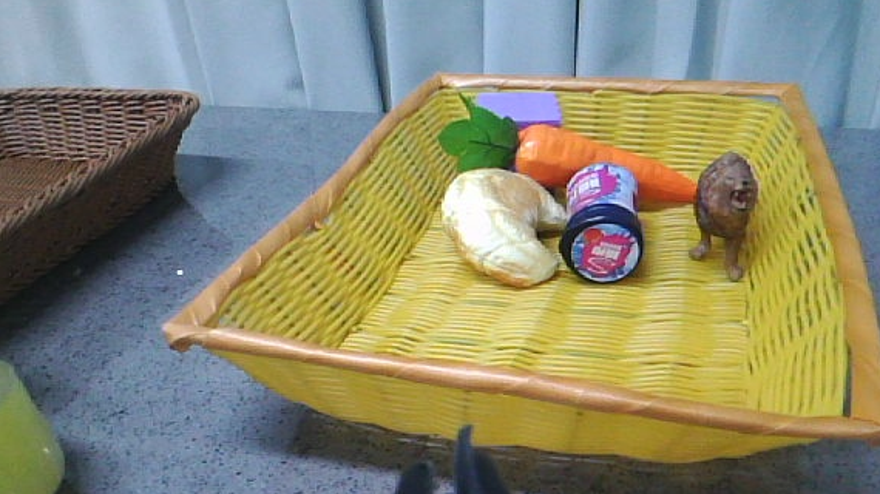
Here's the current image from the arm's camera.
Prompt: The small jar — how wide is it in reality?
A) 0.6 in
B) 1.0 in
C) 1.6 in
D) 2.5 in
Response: C

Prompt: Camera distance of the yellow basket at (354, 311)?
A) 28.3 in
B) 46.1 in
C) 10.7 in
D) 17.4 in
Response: D

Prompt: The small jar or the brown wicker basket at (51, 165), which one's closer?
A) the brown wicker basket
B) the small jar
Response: B

